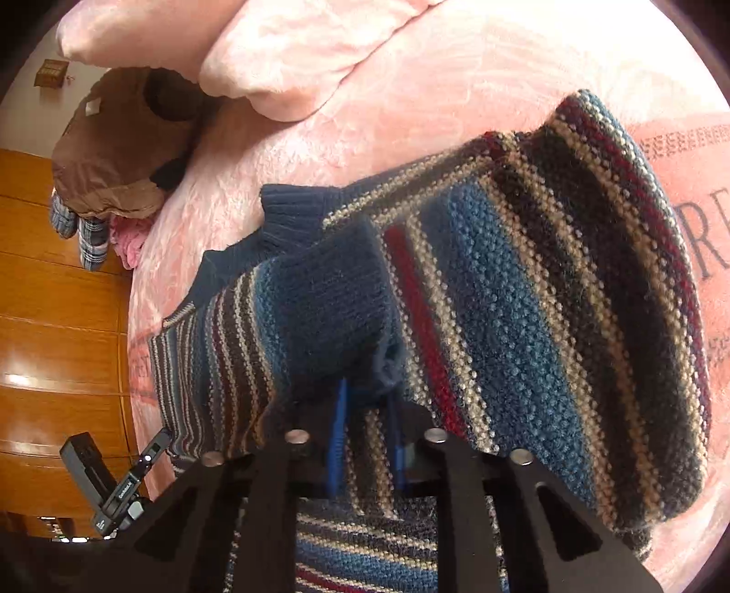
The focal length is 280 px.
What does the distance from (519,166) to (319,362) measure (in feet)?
0.431

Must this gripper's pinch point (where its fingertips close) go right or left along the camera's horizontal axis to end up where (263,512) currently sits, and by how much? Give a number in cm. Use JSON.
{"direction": "left", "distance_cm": 2.4}

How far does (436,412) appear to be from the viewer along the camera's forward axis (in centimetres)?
11.3

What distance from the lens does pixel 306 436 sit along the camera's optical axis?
0.078 meters

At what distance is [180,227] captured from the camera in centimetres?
37.6

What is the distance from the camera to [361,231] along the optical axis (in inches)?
5.36

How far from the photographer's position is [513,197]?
0.326 feet

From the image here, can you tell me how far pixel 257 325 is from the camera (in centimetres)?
16.8

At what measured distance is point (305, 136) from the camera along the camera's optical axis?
0.723 feet

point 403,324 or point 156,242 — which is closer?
point 403,324

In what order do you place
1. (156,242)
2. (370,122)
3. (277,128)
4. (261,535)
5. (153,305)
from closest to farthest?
(261,535), (370,122), (277,128), (153,305), (156,242)

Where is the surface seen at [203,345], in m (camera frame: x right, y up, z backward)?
(-0.142, -0.031, -0.216)

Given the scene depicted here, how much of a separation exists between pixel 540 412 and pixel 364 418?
82 millimetres

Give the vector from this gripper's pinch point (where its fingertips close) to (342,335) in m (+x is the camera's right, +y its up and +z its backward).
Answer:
(-0.012, 0.025, -0.002)

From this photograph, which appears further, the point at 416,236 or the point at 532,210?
the point at 416,236

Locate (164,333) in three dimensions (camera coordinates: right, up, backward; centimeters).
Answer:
(-26.5, -3.1, -30.2)

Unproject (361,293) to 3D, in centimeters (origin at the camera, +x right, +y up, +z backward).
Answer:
(-0.2, 0.8, -12.9)

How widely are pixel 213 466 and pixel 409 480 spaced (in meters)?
0.056

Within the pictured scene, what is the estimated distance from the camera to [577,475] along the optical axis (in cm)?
6.9

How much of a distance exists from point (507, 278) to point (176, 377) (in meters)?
0.335

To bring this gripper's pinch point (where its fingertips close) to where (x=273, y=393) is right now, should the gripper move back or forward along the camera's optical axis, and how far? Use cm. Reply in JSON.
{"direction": "forward", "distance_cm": 3.0}

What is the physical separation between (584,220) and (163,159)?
61.8 cm

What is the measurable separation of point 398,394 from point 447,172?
11.3cm

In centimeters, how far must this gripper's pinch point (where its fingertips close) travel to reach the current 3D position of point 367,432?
2.4

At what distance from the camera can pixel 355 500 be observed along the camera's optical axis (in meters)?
0.121

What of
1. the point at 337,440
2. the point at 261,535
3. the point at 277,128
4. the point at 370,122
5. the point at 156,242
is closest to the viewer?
the point at 261,535

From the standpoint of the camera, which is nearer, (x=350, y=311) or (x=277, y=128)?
(x=350, y=311)
